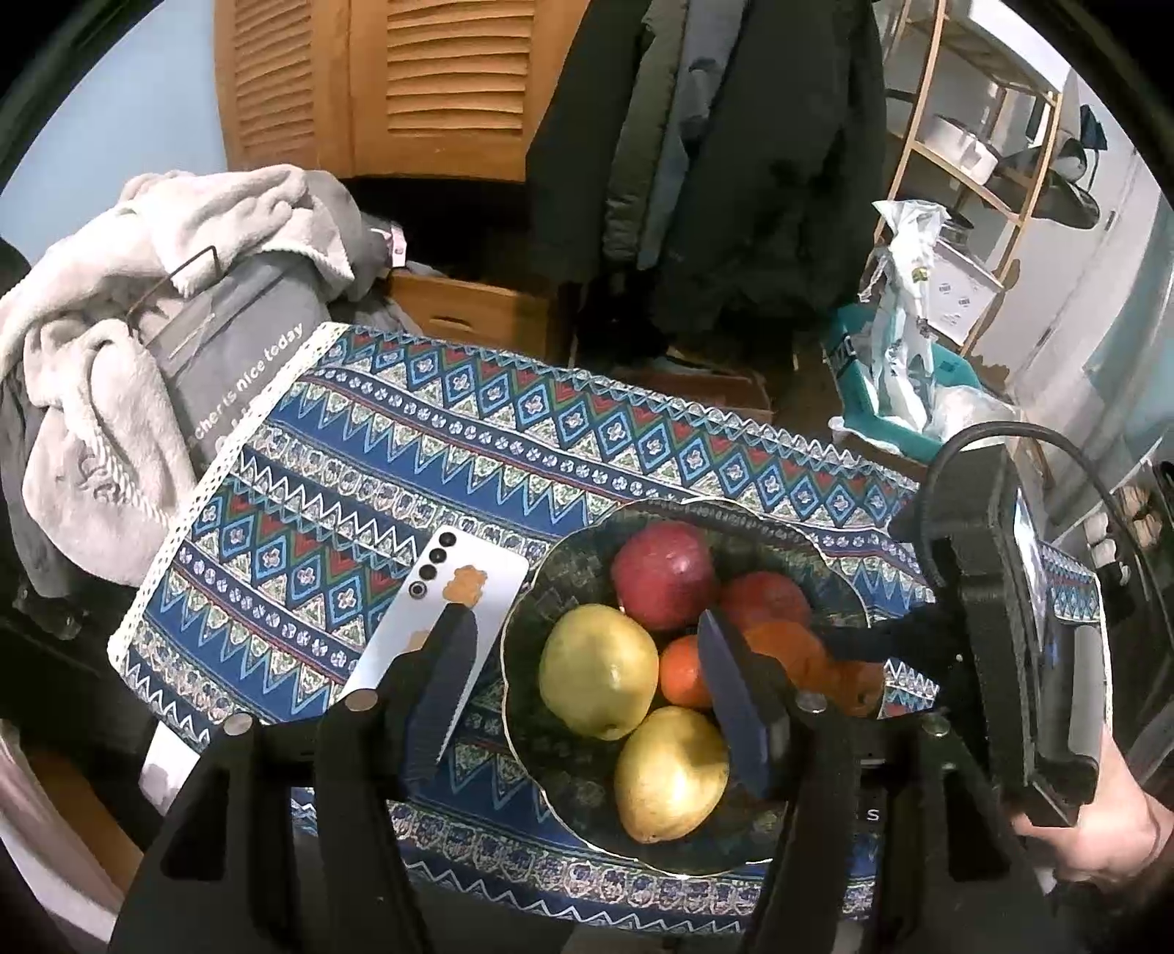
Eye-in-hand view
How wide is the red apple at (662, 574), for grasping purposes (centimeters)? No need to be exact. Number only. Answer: 6
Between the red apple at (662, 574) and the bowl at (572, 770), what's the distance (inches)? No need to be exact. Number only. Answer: 5
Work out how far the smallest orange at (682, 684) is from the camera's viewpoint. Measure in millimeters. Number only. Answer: 234
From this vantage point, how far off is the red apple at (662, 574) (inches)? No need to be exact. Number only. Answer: 10
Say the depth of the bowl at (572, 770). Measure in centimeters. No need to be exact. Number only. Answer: 23
